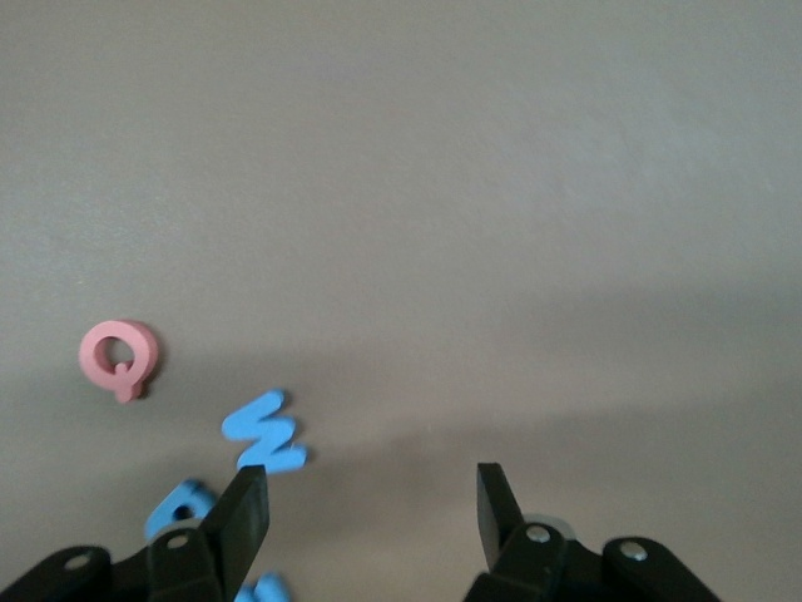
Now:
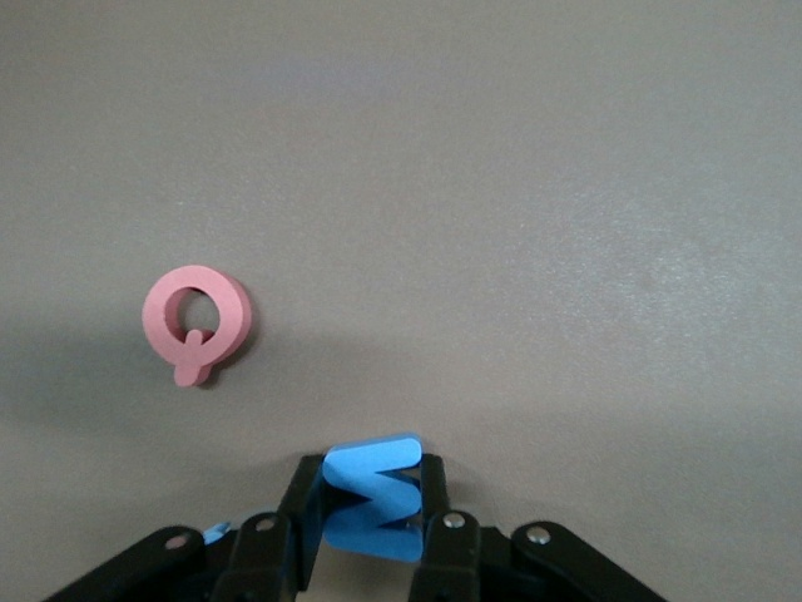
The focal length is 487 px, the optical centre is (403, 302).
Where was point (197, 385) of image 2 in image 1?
[134, 398]
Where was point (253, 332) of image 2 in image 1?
[164, 354]
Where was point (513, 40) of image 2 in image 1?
[275, 102]
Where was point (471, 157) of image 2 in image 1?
[271, 193]
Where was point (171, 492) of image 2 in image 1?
[142, 473]
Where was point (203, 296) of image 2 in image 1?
[119, 340]
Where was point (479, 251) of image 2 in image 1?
[295, 255]
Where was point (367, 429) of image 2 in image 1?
[258, 394]
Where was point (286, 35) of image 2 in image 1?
[116, 142]
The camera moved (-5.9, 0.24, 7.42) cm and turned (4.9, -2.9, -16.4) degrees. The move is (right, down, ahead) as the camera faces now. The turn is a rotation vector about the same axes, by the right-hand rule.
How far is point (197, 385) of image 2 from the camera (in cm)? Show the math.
Match in image 1: (134, 398)
Lens distortion: small
Corrected for the turn = (134, 398) rotated by (-4.9, 2.9, 16.4) degrees = (140, 362)
Shift in x = 140 - 197 = -57 px
Pixels from centre = 140 - 403 = -263 px
Depth = (focal length × move right - pixels from centre × move ahead) / shift = (487 × (-5.9) - (-263) × 7.42) / (-57) = (-2873.3 - (-1951.46)) / (-57) = -921.84 / (-57) = 16.2 cm
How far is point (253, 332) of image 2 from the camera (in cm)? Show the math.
Match in image 1: (164, 354)
Lens distortion: small
Corrected for the turn = (164, 354) rotated by (-4.9, 2.9, 16.4) degrees = (181, 329)
Shift in x = 181 - 253 = -72 px
Pixels from centre = 181 - 403 = -222 px
Depth = (focal length × move right - pixels from centre × move ahead) / shift = (487 × (-5.9) - (-222) × 7.42) / (-72) = (-2873.3 - (-1647.24)) / (-72) = -1226.06 / (-72) = 17.0 cm
